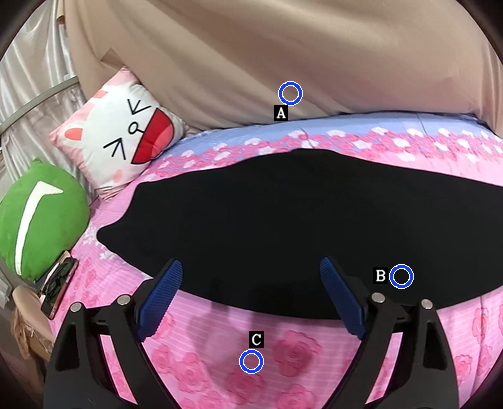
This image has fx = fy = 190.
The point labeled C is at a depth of 4.6 inches.
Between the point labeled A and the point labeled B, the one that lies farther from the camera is the point labeled A.
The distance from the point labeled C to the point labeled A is 19.2 inches.
